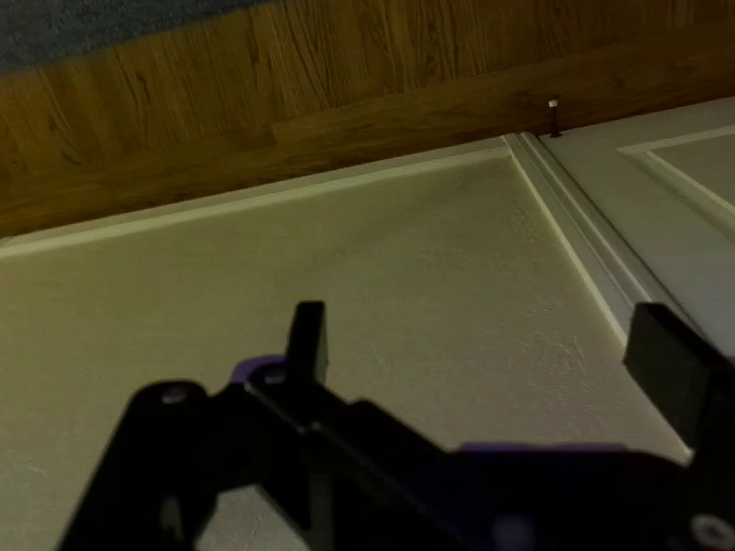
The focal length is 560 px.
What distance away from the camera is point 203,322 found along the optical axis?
0.79 m

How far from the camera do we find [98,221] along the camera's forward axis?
1464 millimetres

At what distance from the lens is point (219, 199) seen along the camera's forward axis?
136.2cm

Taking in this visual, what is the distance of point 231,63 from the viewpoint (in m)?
1.29

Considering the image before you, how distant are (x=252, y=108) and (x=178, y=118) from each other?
187mm

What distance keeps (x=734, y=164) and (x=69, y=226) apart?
4.876 feet

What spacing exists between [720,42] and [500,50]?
0.46 metres

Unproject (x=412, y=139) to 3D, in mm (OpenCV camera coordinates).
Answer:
(106, -322, 1330)

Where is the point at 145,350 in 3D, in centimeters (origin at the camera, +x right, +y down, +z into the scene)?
(-29.6, 10.0, 75.3)

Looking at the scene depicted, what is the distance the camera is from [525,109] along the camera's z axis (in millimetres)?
1274

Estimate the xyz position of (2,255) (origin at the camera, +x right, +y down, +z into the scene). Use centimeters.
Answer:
(-90.9, -5.1, 141.5)

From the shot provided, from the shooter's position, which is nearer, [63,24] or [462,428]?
[462,428]

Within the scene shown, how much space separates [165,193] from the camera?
4.767 feet

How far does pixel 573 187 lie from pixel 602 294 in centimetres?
36.7

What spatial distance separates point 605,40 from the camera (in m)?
1.20

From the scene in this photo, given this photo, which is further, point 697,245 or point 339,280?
point 339,280

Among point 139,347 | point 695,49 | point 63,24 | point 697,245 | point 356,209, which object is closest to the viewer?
point 697,245

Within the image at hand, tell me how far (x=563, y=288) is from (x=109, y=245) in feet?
3.38

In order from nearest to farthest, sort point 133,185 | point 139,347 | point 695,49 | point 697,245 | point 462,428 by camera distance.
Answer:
point 462,428 < point 697,245 < point 139,347 < point 695,49 < point 133,185

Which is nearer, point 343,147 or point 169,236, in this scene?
point 169,236

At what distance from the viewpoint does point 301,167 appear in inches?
54.64

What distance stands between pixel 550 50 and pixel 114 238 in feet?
3.52

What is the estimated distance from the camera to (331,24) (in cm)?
123.7
